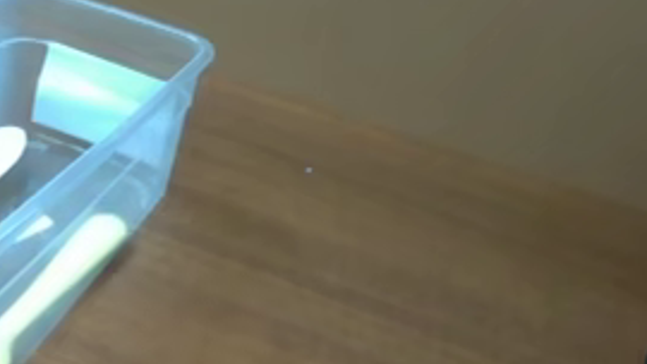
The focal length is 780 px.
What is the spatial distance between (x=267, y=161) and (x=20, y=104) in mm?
168

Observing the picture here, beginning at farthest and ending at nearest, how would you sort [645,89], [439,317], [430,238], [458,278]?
[645,89] > [430,238] > [458,278] > [439,317]

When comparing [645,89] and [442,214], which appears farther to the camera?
[645,89]

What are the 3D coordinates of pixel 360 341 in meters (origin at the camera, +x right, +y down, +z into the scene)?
(0.018, 0.080, 0.410)

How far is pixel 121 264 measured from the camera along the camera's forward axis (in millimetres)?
407

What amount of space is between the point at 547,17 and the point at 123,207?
13.81 inches

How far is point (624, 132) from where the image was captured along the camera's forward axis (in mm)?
611

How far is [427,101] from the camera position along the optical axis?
0.624 meters

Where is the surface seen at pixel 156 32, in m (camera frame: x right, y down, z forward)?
(-0.097, -0.087, 0.438)

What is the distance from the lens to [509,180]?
61.6cm

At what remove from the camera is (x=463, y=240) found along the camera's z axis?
524mm

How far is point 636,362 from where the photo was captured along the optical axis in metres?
0.461

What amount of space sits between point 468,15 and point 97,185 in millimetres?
350

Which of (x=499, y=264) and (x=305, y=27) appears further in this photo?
(x=305, y=27)

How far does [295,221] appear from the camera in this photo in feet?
1.602

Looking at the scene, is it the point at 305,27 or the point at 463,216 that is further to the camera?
the point at 305,27

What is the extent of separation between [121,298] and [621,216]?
0.399 meters

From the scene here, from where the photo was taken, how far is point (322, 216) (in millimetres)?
499

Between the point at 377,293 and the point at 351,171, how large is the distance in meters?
0.133

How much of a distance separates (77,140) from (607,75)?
0.385 m

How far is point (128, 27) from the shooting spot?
440mm

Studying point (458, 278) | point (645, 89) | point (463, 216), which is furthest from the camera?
point (645, 89)

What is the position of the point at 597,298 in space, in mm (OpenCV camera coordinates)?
(169, 70, 509)
